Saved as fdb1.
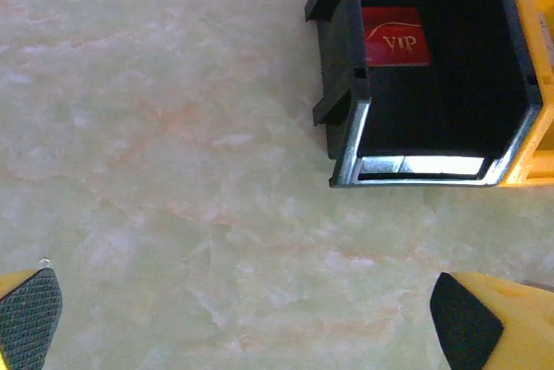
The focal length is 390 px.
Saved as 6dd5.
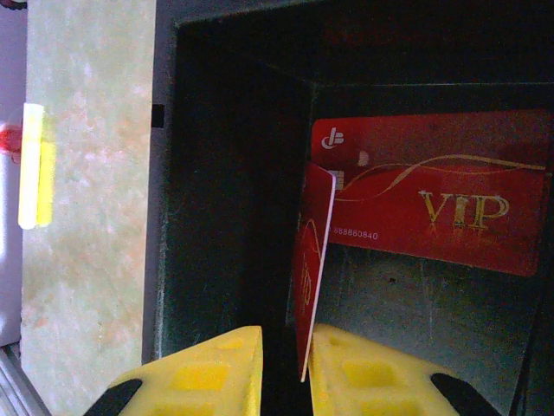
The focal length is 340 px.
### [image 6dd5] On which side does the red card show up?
right

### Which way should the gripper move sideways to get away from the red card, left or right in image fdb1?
left

